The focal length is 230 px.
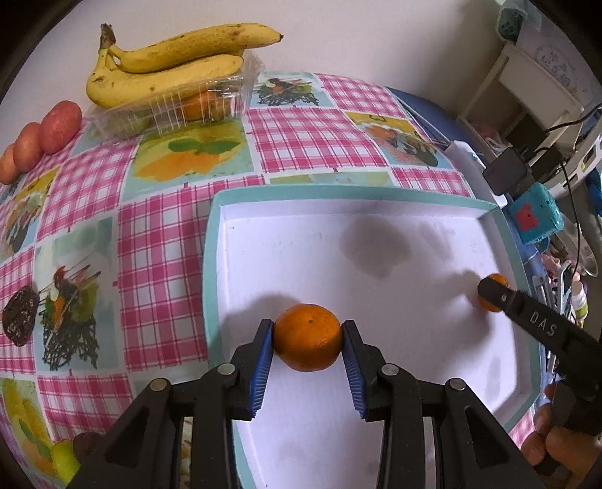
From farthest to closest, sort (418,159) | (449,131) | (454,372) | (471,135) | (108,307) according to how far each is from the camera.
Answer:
(471,135) > (449,131) > (418,159) > (454,372) > (108,307)

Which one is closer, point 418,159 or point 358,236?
point 358,236

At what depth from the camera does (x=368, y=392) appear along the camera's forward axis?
0.219ft

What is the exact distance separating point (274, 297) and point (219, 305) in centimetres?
3.3

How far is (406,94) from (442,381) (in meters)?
0.48

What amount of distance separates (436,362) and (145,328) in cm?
20.4

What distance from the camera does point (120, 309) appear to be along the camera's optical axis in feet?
0.38

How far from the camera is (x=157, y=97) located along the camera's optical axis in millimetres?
131

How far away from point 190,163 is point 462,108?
60.3cm

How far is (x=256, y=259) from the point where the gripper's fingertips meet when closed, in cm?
5.0

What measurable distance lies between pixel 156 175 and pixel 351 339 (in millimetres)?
187

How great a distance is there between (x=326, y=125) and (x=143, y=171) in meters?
0.19

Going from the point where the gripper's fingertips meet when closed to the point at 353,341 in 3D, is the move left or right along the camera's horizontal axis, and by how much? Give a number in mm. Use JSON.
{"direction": "right", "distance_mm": 22}

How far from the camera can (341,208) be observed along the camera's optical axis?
0.16 metres

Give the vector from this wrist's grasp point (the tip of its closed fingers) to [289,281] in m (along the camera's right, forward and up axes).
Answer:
(-0.009, 0.012, 0.024)

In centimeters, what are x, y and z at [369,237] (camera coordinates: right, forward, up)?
(4.8, 16.7, 2.0)

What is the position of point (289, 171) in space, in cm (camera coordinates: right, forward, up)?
(-1.2, 17.4, 7.4)

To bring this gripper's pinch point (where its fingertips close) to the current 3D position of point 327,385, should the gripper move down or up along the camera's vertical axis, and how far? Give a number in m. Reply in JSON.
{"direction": "down", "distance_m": 0.038}

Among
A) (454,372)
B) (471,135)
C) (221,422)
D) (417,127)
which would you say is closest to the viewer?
(221,422)

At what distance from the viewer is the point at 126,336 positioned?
0.11 m

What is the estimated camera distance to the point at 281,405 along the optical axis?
11.5 cm

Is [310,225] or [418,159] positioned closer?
[310,225]

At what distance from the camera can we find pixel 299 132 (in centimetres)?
20.1

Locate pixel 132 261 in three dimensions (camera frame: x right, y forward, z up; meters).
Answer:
(-0.120, 0.128, 0.002)

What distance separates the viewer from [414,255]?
170 mm

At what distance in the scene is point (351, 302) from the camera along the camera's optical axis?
0.479ft
